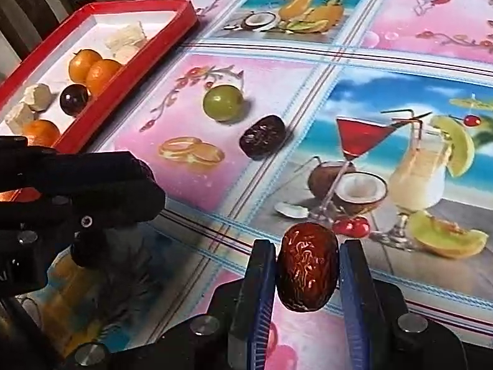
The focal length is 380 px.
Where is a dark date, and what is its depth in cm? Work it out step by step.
Position in the image: (309, 248)
Endpoints: (306, 311), (309, 222)
Size in pixels = sqrt((309 - 306)^2 + (311 - 222)^2) = 89 px
Physical size: about 2.9 cm
Distance = focal length * physical size / size in pixels = 380 * 2.9 / 89 = 12.4 cm
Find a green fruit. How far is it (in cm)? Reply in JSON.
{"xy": [223, 103], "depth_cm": 23.4}
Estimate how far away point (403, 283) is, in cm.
15.1
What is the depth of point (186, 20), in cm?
32.8
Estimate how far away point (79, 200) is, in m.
0.131
